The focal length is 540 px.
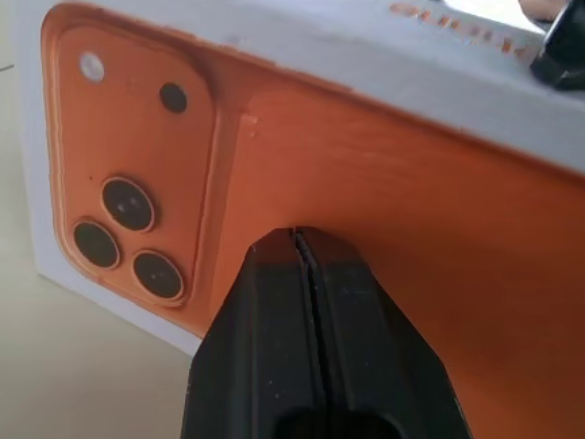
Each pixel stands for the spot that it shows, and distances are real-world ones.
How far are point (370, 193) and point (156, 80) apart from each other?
0.05m

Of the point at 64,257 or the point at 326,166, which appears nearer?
the point at 326,166

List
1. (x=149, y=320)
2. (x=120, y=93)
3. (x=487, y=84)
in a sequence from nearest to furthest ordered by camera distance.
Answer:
(x=487, y=84)
(x=120, y=93)
(x=149, y=320)

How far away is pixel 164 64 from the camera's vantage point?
9.8 centimetres

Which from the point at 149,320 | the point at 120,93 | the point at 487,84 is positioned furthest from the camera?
the point at 149,320

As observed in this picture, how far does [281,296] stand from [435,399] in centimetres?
2.2

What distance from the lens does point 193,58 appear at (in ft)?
0.31

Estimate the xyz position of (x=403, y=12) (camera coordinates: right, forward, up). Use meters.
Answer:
(0.020, 0.096, 0.037)

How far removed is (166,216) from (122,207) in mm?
12

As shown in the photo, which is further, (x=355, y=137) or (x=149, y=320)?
(x=149, y=320)

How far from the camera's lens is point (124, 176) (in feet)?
0.38

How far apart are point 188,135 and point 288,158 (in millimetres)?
21

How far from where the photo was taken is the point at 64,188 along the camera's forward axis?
125mm

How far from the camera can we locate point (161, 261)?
0.406 ft

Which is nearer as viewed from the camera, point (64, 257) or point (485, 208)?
point (485, 208)

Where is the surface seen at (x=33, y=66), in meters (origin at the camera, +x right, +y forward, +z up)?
(-0.056, 0.109, 0.033)

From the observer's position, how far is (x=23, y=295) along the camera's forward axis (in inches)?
5.63

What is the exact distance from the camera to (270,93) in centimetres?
9.3

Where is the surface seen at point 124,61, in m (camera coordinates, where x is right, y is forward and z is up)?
(-0.033, 0.101, 0.031)

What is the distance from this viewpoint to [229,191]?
4.17 inches

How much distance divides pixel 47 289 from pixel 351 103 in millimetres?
106

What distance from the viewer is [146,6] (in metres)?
0.09

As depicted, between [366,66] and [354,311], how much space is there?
3.9 centimetres
